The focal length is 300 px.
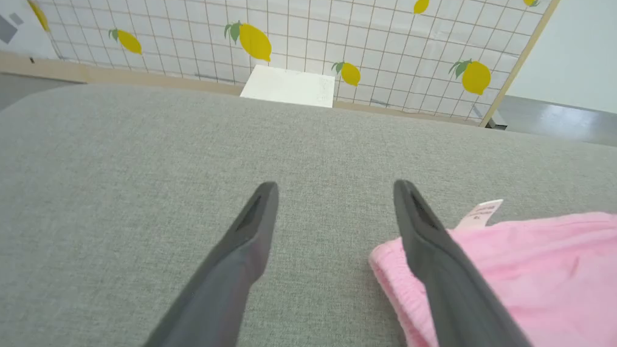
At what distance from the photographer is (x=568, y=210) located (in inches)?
9.57

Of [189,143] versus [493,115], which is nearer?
[189,143]

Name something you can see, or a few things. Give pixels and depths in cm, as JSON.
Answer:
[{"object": "lemon-print grid panel", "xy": [301, 16], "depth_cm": 70.3}]

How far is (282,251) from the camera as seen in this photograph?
0.199 meters

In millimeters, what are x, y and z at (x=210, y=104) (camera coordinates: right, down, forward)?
(-105, -74, 324)

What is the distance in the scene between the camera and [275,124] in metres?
0.302

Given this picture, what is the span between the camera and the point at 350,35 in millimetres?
721

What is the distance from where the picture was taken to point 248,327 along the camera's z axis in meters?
0.166

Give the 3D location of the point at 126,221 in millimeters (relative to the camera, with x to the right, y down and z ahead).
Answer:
(-126, 33, 210)

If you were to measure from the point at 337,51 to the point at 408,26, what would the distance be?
0.593 ft

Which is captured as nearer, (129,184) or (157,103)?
(129,184)

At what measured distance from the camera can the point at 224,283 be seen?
7.3 cm

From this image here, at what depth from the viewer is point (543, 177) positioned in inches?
10.77

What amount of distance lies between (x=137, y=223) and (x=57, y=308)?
63 mm

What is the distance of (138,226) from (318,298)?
0.428 ft

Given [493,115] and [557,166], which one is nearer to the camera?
[557,166]

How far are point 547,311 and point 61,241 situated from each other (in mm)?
306

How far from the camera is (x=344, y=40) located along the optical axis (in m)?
0.732
